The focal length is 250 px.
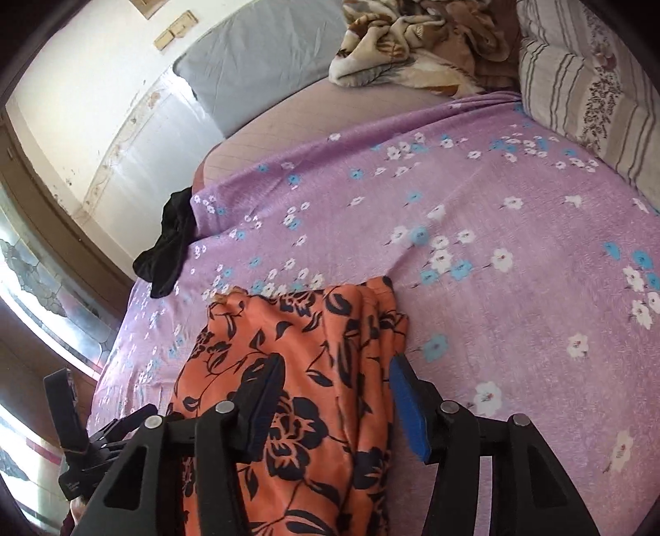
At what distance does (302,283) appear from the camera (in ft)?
1.020

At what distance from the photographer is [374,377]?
151 mm

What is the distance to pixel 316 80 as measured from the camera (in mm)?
468

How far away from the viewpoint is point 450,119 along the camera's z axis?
0.359m

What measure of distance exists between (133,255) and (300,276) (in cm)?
134.2

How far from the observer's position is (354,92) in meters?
0.402

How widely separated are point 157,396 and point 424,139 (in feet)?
2.101

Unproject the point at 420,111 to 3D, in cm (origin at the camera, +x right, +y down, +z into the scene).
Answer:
(15.8, -33.0, 36.3)

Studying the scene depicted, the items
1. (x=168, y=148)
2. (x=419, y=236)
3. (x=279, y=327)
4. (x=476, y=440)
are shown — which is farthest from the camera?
(x=168, y=148)

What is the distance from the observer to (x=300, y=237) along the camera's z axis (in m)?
0.382

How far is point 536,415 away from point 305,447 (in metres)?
0.146

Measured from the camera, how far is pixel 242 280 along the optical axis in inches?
15.48

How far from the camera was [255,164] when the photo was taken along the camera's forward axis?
19.09 inches

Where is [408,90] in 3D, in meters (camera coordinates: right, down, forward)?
(0.147, -0.396, 0.369)

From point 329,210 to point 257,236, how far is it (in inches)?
6.10

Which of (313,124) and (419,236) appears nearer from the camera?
(419,236)

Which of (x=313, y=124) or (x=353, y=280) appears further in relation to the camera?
(x=313, y=124)
